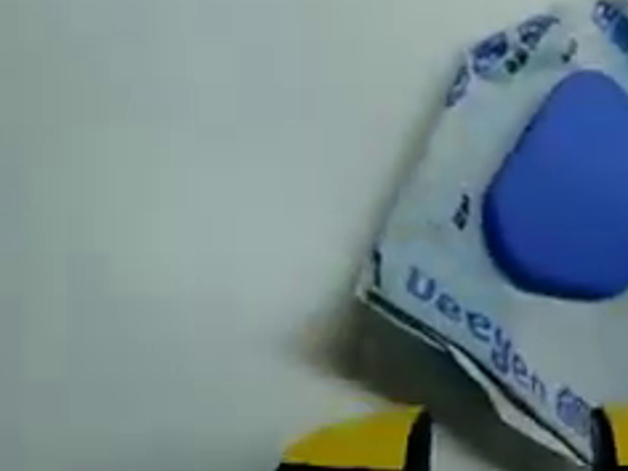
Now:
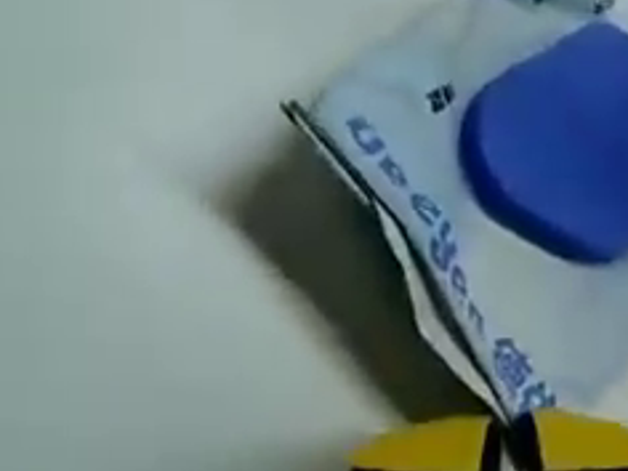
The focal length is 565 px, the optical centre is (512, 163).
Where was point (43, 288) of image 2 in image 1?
[164, 461]
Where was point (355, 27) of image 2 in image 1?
[345, 160]
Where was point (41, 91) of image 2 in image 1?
[104, 305]
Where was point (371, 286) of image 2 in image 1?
[415, 381]
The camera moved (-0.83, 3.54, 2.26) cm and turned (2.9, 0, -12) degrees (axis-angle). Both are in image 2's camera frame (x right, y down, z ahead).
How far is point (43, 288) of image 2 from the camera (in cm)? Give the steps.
Match in image 1: (164, 461)
Lens distortion: too large to triangulate
Depth ~ 8.1 cm
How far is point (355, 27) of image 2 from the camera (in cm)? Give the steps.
Match in image 1: (345, 160)
Lens distortion: too large to triangulate
Depth ~ 15.4 cm
